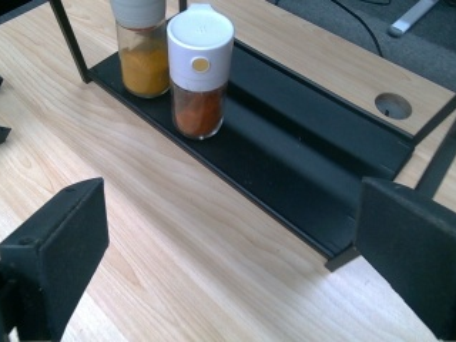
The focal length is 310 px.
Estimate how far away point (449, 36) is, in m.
1.521
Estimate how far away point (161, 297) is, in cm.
29.2
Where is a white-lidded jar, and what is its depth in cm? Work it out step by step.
Position in the image: (200, 29)
Opposite edges: (169, 67), (228, 75)
Apparent span = sqrt((228 - 169)^2 + (75 - 67)^2) = 60 px
Physical span: about 5.6 cm
Distance = focal length * physical span / apparent span = 310 * 5.6 / 60 = 28.9 cm
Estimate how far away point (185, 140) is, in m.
0.368
